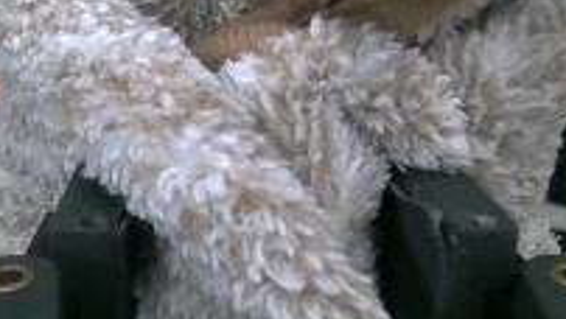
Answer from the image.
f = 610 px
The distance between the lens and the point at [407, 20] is 8 cm.
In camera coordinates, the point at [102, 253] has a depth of 7 cm.
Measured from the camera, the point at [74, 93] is 8 cm away.
